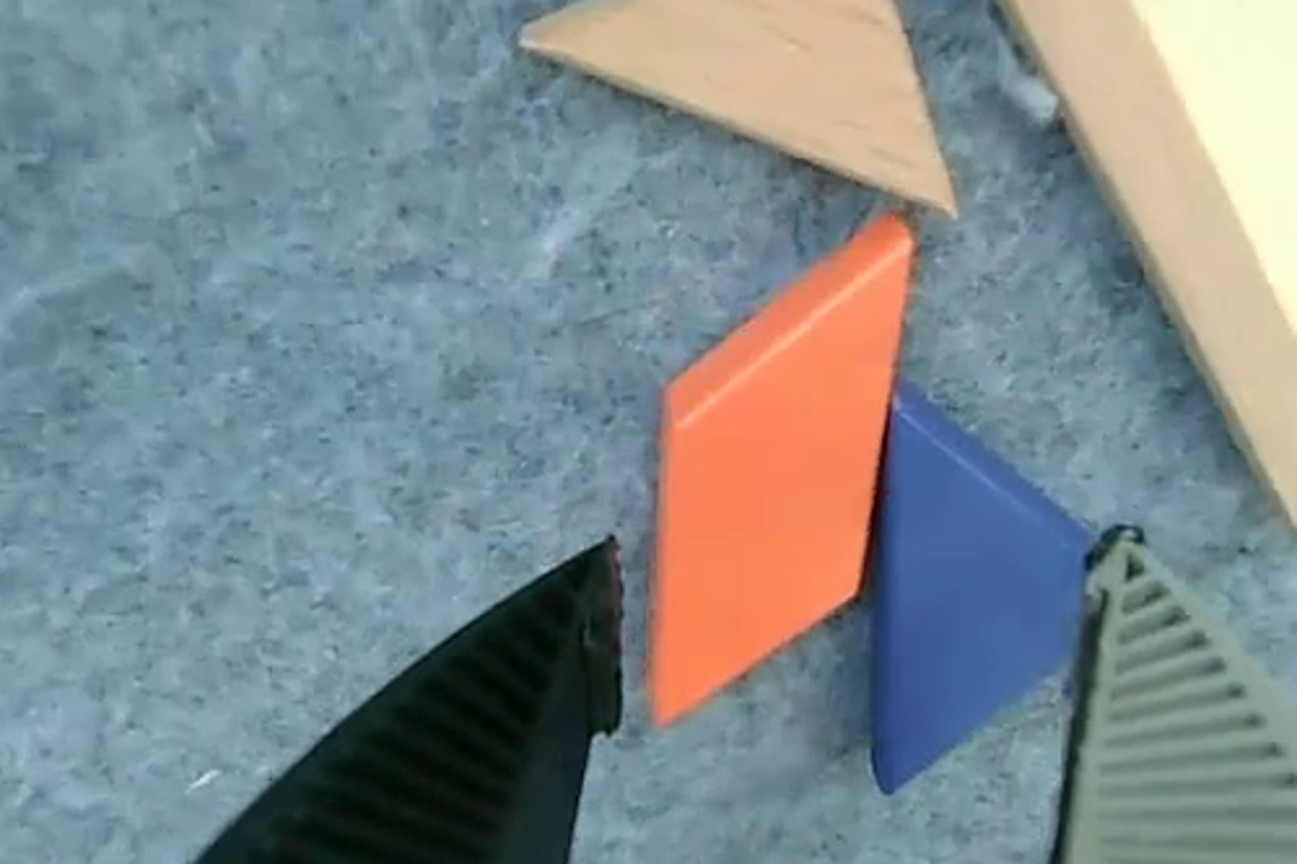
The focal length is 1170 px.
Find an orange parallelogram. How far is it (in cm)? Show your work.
Pixel: (776, 419)
Endpoints: (661, 450), (871, 484)
Size in pixels = √((871 - 661)² + (484 - 450)²) = 213 px
True size ≈ 2.5 cm
Depth = focal length · true size / size in pixels = 1170 · 2.5 / 213 = 13.7 cm
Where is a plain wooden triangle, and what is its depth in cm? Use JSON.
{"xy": [766, 32], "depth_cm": 11.0}
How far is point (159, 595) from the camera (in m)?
0.150
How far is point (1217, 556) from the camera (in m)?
0.159
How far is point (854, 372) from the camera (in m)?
0.129
